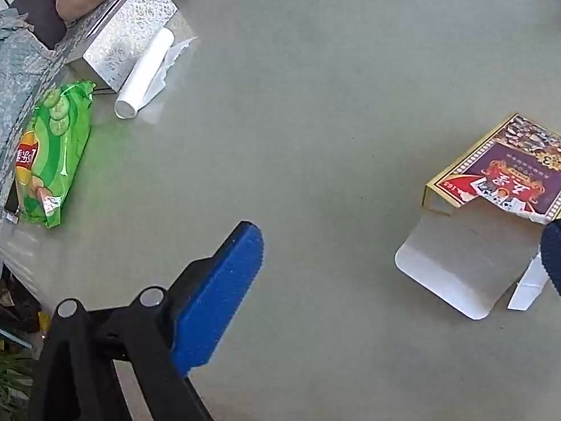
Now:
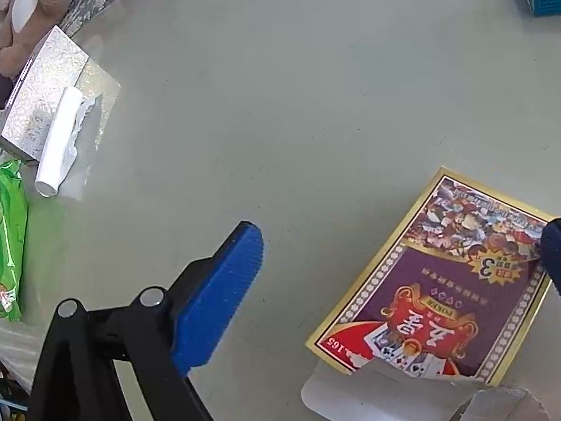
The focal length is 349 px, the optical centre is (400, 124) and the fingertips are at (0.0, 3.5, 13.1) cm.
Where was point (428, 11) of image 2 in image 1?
[506, 17]
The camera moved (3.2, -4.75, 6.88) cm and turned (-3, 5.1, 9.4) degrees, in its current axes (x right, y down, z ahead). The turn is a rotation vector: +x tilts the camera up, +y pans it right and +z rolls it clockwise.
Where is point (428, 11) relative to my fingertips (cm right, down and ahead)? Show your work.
Same point in image 1: (506, 17)
Lens distortion: too large to triangulate
Estimated depth ≈ 21.5 cm
Right of the camera ≈ 1.8 cm
Down from the camera ≈ -7.2 cm
Offset = (right, down, depth) − fingertips = (1.8, -7.2, 21.5) − (0.0, 3.5, 13.1) = (1.8, -10.7, 8.4) cm
Between the fingers? no
